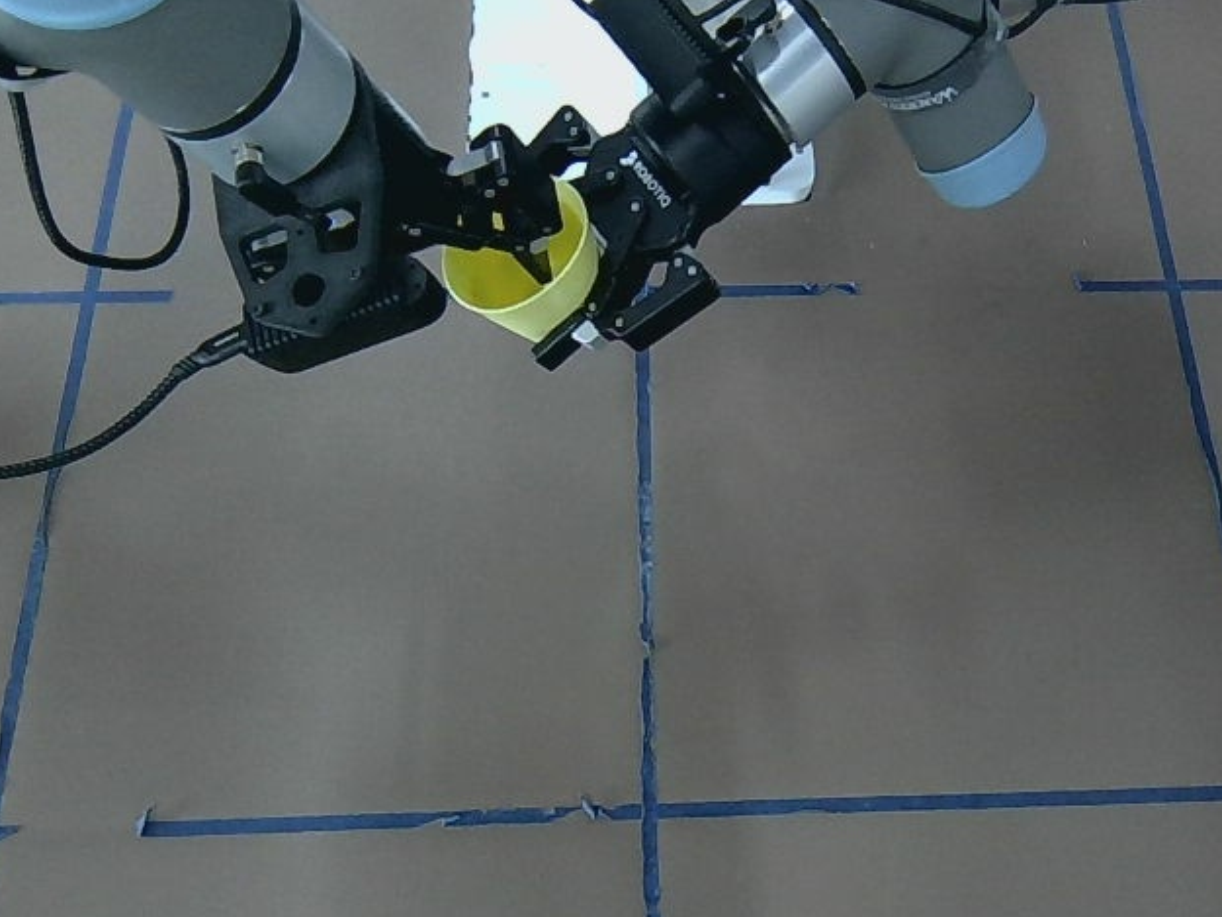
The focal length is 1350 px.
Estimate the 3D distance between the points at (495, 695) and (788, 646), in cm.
19.2
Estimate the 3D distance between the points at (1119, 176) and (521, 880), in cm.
71.5
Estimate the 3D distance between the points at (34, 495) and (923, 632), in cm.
60.2
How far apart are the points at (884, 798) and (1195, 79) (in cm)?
69.0
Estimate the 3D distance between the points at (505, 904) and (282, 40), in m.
0.489
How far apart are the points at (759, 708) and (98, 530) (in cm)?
45.3
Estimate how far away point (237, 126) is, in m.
0.511
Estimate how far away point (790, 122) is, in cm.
70.8
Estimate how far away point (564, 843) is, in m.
0.822
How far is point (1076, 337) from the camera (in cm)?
100.1
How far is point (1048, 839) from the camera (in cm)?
84.0
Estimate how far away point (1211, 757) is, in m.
0.869
